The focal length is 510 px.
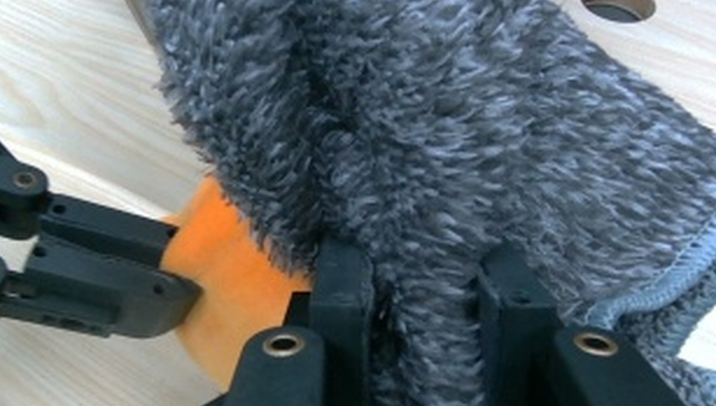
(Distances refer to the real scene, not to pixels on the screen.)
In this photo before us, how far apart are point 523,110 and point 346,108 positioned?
0.030 meters

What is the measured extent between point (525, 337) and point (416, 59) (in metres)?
0.046

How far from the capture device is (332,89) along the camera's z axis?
0.087m

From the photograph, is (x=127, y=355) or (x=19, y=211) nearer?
(x=19, y=211)

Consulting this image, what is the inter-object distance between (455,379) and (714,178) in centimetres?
6.6

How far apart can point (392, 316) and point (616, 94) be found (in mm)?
60

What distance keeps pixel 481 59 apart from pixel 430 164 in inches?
0.74

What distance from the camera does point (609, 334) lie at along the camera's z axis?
0.071 m

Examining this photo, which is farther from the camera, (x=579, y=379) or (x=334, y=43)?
(x=334, y=43)

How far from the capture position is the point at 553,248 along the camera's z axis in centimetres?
10.0

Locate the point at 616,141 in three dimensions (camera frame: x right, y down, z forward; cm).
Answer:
(5.0, -1.2, 9.7)

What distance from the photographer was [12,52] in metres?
0.334

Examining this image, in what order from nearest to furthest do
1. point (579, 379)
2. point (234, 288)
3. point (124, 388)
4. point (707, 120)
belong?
point (579, 379), point (234, 288), point (124, 388), point (707, 120)

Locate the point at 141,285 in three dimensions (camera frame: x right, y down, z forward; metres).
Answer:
(-0.051, 0.020, 0.119)

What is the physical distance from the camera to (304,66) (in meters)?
0.087

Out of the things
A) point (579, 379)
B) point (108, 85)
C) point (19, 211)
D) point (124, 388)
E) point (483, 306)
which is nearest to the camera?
point (579, 379)

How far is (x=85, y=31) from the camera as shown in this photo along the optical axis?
345mm

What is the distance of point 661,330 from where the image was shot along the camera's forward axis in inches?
3.87

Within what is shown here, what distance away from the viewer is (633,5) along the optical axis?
1.146ft

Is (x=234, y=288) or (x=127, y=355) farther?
(x=127, y=355)

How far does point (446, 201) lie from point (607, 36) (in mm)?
301

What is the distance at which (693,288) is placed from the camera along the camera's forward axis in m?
0.099

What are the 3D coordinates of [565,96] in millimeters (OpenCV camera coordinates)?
(39, -20, 96)
